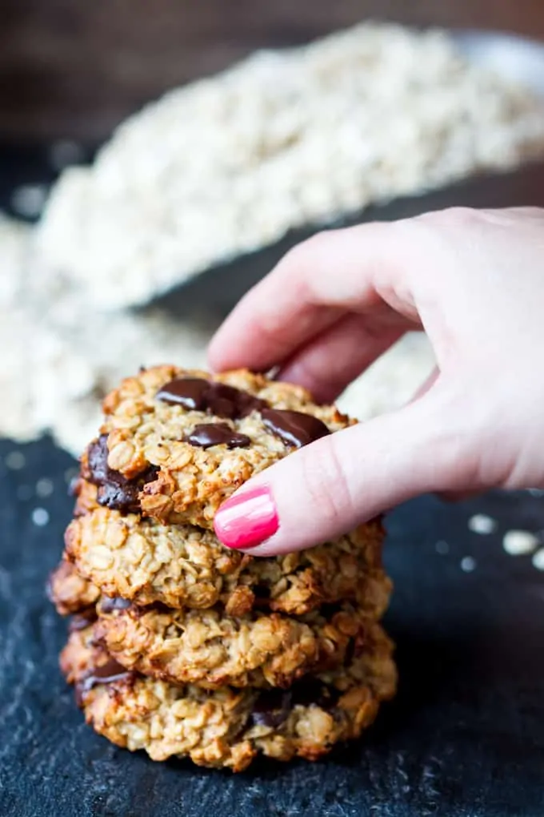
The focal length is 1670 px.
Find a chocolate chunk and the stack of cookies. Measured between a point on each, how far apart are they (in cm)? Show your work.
Chocolate chunk: pixel (209, 397), depth: about 40.1 cm
Stack of cookies: pixel (210, 598), depth: about 37.6 cm
Difference across the image: about 4.5 cm
Depth difference = 40.1 - 37.6 = 2.5 cm
Distance = sqrt(difference across the image^2 + depth difference^2) = sqrt(4.5^2 + 2.5^2) = 5.1 cm
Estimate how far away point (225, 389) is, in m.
0.406
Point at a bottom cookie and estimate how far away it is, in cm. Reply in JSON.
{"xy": [229, 707], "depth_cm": 38.4}
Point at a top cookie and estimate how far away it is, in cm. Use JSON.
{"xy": [197, 440], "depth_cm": 38.1}
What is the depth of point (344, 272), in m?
0.419
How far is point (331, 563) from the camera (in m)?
0.391
